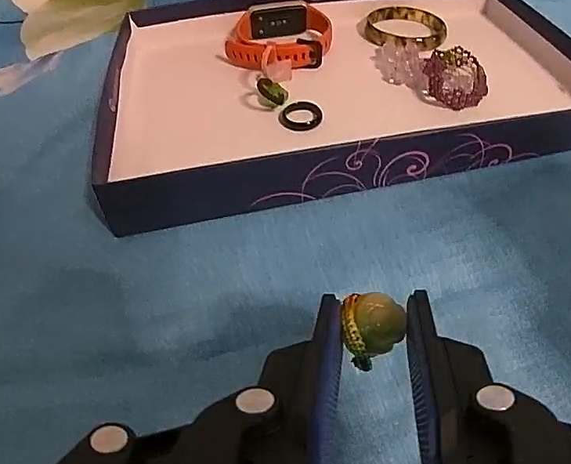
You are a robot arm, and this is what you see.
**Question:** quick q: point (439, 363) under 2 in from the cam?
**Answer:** No.

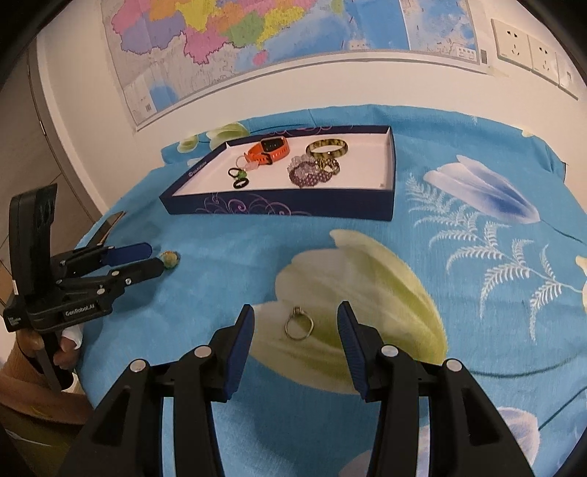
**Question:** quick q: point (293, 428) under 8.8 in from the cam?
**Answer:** Yes.

